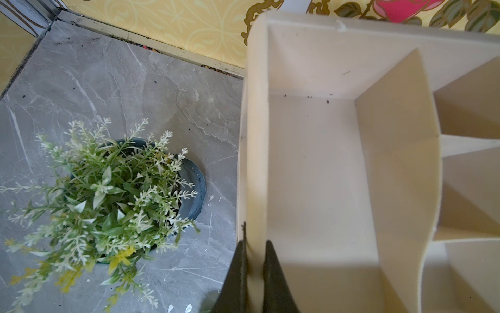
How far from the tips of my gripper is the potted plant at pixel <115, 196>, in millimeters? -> Distance from the claw tips to the potted plant at pixel <115, 196> is estimated at 150 millimeters.
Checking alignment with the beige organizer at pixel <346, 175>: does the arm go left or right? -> The beige organizer at pixel <346, 175> lies to the gripper's right.
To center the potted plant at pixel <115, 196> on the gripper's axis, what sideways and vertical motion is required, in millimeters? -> In the gripper's frame, pointing the fingers straight at the potted plant at pixel <115, 196> calls for a shift of 131 millimeters to the left and 23 millimeters down.
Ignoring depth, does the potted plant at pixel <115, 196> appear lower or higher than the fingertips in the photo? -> In the photo, the potted plant at pixel <115, 196> appears higher than the fingertips.
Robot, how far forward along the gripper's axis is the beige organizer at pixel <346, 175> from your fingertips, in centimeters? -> The axial distance from the jaws to the beige organizer at pixel <346, 175> is 7.1 centimeters.
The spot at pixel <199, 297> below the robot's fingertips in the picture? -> Yes.
